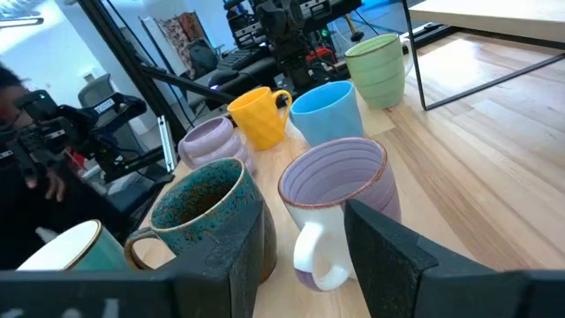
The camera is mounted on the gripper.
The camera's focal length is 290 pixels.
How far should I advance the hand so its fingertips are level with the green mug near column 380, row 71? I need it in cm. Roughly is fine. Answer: 37
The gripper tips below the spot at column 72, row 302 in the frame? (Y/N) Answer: N
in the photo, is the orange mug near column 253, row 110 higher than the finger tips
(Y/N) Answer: Y
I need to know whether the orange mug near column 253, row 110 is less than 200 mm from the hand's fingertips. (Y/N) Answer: N
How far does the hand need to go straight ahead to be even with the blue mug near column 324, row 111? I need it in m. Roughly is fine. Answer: 0.25
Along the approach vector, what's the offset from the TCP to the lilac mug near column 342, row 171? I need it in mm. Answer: 139
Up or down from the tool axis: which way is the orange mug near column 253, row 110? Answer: down
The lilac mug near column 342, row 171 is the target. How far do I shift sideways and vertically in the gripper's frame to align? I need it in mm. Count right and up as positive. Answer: [43, -43]
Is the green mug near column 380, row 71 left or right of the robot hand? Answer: right
